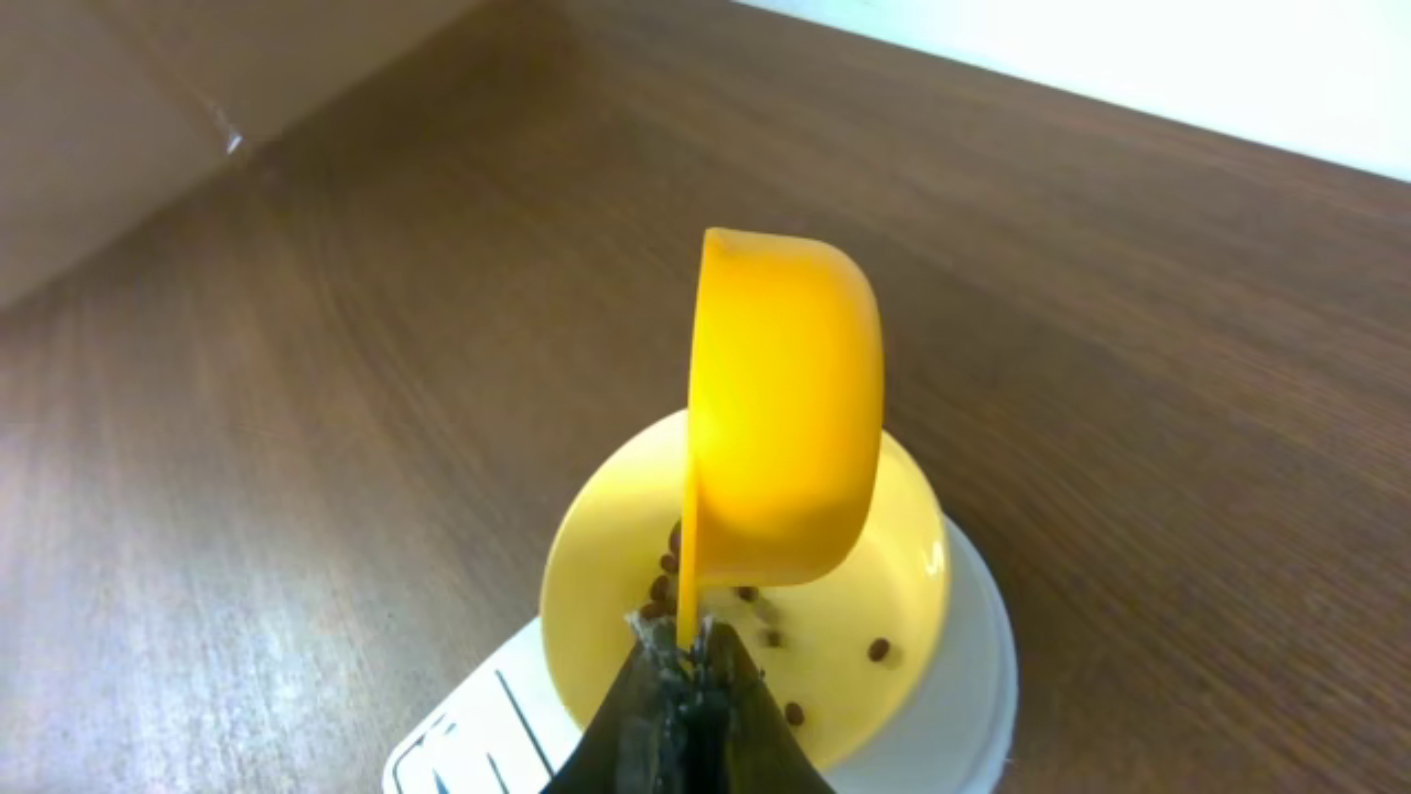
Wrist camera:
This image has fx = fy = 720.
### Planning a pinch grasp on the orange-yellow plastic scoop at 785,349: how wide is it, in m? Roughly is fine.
0.03 m

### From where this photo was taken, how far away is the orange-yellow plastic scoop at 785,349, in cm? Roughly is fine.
10 cm

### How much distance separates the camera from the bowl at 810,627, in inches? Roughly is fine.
9 in

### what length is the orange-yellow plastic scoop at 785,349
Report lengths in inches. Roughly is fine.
2 in

